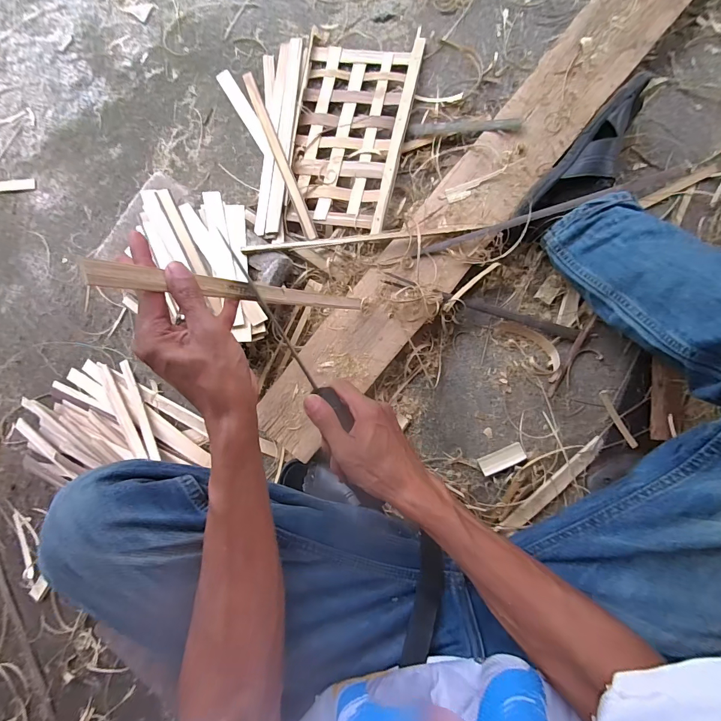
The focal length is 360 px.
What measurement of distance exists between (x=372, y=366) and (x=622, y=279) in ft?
1.18

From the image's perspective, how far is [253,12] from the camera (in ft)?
2.33

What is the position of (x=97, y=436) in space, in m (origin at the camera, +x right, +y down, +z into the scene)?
(-0.480, 0.139, 0.662)

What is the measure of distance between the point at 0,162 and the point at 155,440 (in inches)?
26.64

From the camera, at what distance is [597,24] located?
565 mm

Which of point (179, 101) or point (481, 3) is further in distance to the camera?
point (179, 101)

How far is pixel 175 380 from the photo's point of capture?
0.904 feet

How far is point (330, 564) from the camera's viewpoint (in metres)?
0.35

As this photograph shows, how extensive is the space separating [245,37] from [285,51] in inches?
3.87

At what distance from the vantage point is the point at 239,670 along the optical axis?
0.884ft

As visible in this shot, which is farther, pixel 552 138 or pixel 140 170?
pixel 140 170

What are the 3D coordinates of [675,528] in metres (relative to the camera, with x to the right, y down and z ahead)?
(0.278, 0.148, 0.321)

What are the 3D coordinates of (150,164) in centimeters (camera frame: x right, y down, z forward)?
(-41.4, -38.7, 71.5)

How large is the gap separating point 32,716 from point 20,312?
73.7cm

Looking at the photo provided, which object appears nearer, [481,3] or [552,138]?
[552,138]

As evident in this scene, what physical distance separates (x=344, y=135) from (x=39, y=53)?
68.6 cm

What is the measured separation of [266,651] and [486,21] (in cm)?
95.7

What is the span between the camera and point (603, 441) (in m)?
0.57

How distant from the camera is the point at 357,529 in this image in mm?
392

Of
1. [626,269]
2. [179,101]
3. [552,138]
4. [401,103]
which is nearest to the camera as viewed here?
[626,269]

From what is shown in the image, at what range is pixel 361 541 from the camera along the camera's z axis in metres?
0.38

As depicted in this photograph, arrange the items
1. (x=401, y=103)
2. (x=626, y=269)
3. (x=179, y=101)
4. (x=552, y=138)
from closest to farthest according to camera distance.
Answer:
(x=626, y=269) < (x=552, y=138) < (x=401, y=103) < (x=179, y=101)

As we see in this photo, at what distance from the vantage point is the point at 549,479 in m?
0.58
